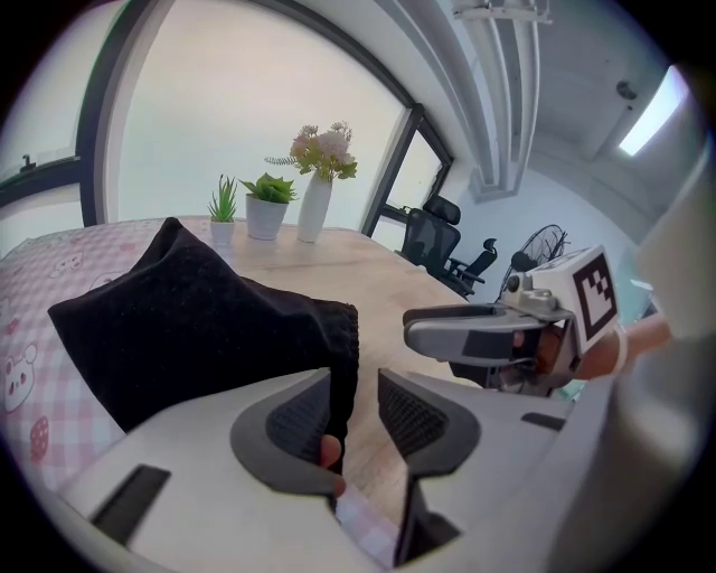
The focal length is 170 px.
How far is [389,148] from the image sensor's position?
1.08 meters

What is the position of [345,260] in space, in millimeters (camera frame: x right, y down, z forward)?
(-33, -70, 460)

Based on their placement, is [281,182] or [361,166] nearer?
[281,182]

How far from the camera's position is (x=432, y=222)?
1308mm

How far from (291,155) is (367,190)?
1.04 m

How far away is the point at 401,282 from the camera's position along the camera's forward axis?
18.77 inches

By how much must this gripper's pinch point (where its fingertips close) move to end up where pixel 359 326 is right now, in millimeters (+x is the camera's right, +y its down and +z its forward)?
(-4, 9, 147)

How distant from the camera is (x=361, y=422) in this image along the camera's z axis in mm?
137

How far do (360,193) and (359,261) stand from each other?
95.3 cm

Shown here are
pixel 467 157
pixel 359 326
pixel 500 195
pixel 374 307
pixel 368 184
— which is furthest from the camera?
pixel 500 195

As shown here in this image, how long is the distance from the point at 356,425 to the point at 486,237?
9.896 ft

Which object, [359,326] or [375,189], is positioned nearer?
[359,326]

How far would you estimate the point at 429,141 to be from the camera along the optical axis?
119.5cm

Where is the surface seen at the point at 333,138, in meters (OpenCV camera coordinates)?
(-0.052, -0.330, 0.306)

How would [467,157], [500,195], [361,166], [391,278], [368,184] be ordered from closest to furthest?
[391,278] → [361,166] → [368,184] → [467,157] → [500,195]

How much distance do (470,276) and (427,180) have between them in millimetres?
1116

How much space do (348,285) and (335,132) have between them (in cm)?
35.4

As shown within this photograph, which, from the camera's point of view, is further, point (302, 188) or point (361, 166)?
point (361, 166)

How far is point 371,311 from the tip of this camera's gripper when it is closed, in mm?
193

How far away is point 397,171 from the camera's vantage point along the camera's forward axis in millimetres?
1179

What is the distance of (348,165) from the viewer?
370 mm

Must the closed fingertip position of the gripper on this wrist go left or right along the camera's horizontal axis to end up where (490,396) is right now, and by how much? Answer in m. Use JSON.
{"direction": "right", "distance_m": 0.044}

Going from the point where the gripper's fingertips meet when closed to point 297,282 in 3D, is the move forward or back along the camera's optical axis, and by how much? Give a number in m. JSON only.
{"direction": "forward", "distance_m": 0.184}

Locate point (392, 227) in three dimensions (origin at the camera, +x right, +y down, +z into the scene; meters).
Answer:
(0.356, -0.593, 1.657)

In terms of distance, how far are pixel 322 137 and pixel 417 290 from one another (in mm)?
463

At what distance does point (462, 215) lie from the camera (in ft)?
7.67

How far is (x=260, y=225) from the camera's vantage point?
1.180 feet
